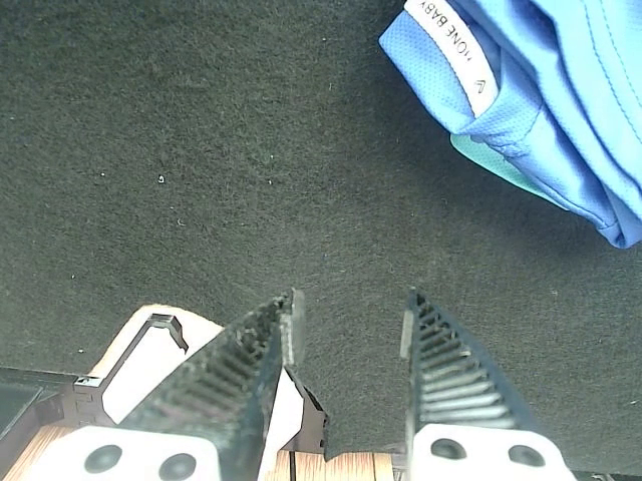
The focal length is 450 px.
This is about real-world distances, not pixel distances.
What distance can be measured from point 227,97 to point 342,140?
5.4cm

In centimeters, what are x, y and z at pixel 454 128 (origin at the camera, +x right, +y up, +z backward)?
(5.0, 3.8, -16.5)

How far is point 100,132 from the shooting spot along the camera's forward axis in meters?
0.21

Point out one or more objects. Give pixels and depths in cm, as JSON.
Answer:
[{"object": "blue shirt", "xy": [547, 81], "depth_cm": 15.0}]

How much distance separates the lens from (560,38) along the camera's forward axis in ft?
0.46

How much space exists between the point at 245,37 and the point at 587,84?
0.425 ft

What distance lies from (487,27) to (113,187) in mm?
173

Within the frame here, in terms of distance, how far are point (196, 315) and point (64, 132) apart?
0.11 m

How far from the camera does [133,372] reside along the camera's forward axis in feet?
0.87

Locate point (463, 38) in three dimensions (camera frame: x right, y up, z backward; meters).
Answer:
(0.050, 0.066, -0.154)

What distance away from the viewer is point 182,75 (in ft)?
0.65

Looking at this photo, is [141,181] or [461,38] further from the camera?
[141,181]

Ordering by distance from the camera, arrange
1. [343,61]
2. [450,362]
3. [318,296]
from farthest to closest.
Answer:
[318,296], [343,61], [450,362]

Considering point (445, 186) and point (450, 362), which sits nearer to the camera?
point (450, 362)

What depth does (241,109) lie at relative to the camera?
20.2 centimetres

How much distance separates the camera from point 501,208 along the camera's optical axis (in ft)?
0.72

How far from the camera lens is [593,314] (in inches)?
9.69

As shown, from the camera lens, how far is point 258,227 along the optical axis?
0.23 metres
